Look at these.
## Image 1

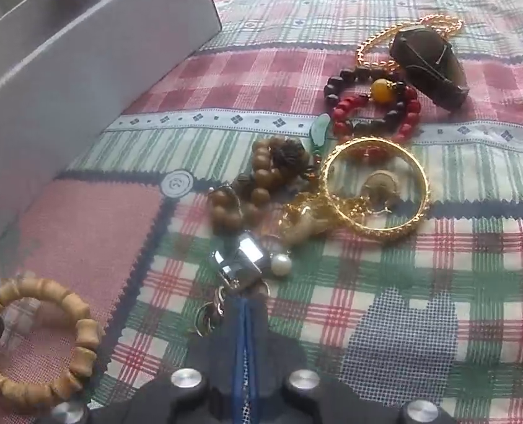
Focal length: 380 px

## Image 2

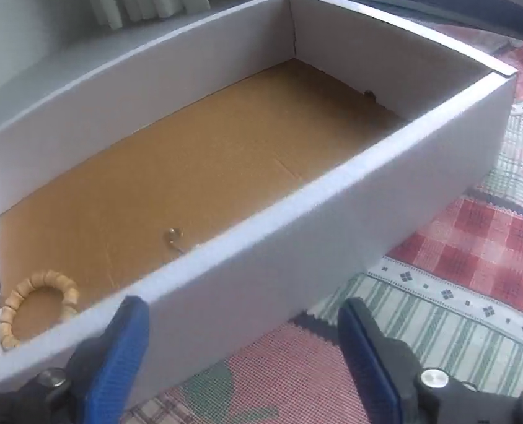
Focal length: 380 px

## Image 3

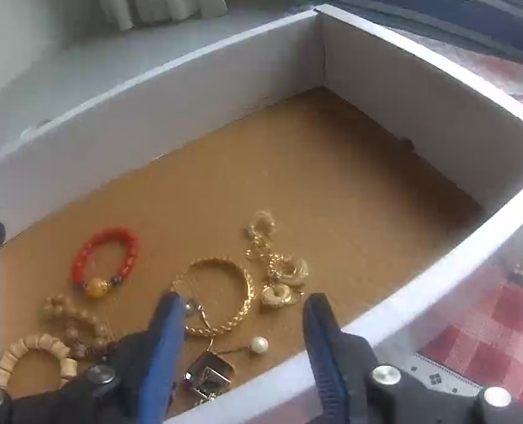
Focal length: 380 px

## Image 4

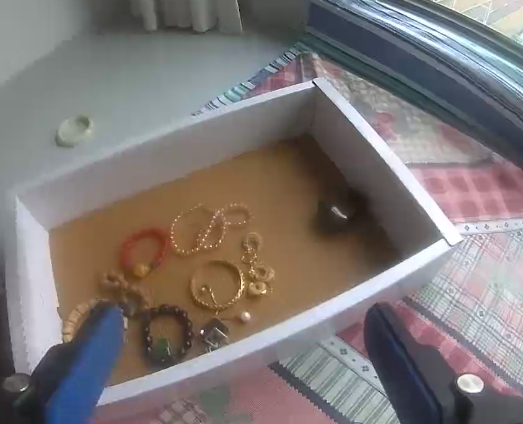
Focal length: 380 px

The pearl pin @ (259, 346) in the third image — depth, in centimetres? 25.2 cm
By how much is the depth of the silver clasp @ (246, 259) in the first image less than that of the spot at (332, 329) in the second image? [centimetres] 3.2 cm
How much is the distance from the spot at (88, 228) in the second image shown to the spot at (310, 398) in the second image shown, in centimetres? 26.0 cm
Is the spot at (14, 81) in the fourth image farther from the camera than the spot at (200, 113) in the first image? Yes
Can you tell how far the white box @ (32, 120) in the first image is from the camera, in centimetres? 26.1 cm
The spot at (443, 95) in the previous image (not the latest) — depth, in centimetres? 28.1 cm
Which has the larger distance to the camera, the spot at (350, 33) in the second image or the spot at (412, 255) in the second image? The spot at (350, 33) in the second image
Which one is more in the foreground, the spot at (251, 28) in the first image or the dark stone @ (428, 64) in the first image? The dark stone @ (428, 64) in the first image
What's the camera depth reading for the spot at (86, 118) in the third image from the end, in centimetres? 39.2 cm
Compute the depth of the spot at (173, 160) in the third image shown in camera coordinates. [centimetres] 39.7 cm
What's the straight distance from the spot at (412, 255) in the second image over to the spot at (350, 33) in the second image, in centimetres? 24.6 cm
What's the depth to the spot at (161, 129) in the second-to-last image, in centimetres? 38.3 cm
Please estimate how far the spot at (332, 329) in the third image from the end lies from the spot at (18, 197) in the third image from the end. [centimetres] 38.9 cm
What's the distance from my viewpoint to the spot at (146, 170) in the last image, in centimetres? 52.4 cm
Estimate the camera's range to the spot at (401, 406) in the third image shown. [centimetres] 6.9 cm
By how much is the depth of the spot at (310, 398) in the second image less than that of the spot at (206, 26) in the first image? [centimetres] 14.6 cm
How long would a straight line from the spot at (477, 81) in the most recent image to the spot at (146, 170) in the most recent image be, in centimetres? 55.7 cm
